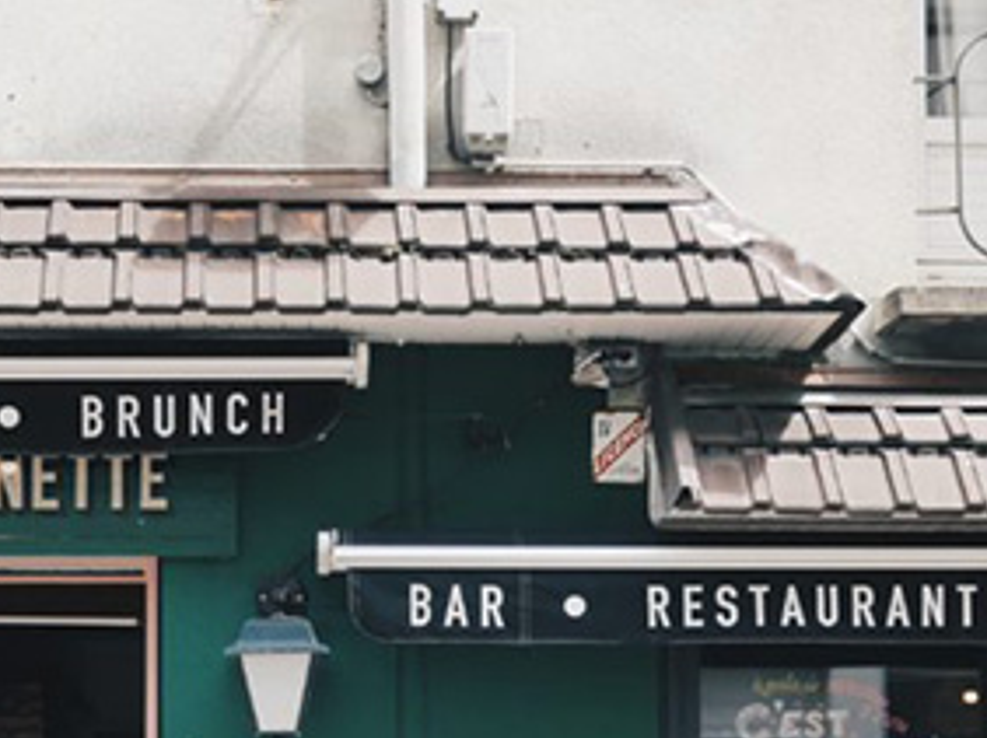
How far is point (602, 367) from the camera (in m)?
9.172
